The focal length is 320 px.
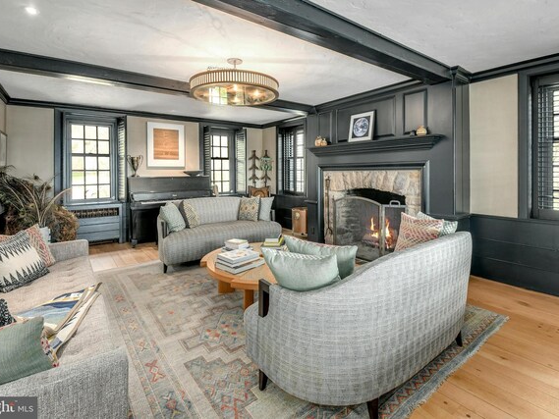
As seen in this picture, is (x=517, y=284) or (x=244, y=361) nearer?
(x=244, y=361)

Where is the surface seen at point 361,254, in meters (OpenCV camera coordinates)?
(1.22, 0.67, 4.69)

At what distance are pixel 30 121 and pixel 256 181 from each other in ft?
14.3

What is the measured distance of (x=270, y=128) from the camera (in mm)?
7558

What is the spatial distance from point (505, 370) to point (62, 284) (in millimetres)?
3181

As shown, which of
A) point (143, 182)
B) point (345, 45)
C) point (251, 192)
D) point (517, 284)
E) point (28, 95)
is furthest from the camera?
point (251, 192)

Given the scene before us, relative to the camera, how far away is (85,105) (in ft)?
18.0

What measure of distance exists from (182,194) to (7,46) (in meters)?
3.67

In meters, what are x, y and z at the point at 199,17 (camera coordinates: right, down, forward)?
(-0.59, -1.43, 2.36)

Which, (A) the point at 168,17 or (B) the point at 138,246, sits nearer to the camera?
(A) the point at 168,17

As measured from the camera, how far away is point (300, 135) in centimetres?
693

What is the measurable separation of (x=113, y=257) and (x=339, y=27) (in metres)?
4.48

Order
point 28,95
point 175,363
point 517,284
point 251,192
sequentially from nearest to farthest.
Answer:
point 175,363 → point 517,284 → point 28,95 → point 251,192

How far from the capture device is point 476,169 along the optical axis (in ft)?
12.3

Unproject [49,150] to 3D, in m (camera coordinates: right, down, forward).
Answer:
(-3.88, -1.00, 5.41)

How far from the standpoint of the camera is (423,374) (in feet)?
6.51

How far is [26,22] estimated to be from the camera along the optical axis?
2.46 meters

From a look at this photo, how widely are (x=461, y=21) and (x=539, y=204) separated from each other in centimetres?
221

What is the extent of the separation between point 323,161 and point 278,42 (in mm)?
2682

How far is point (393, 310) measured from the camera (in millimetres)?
1584

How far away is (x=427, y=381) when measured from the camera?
6.28ft

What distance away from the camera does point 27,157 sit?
5.22m

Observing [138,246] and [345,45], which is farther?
[138,246]
